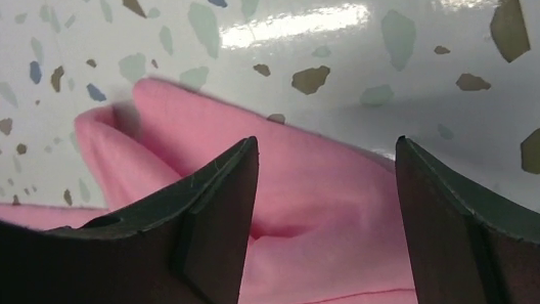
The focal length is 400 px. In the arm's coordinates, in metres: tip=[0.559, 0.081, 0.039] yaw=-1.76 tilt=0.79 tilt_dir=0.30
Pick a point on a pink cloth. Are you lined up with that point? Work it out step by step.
Pink cloth: pixel (326, 271)
Going straight down, the gripper lands at: (348, 133)
Gap right in the picture ≈ -0.006 m
Gap up in the picture ≈ -0.061 m
Picture right, in the arm's axes = (cos(yaw), sin(yaw)) = (cos(-1.76), sin(-1.76)) = (-0.188, -0.982)
Picture up, in the arm's axes = (-sin(yaw), cos(yaw)) = (0.982, -0.188)
Move = gap right * picture right + gap up * picture up = -0.006 * (-0.188, -0.982) + (-0.061) * (0.982, -0.188) = (-0.059, 0.017) m
Goal = tip + move = (0.559, 0.081) + (-0.059, 0.017) = (0.500, 0.098) m
Distance to move = sqrt((-0.059)^2 + 0.017^2) = 0.061 m
Lined up (within 0.02 m)? 0.061 >= 0.02, so no
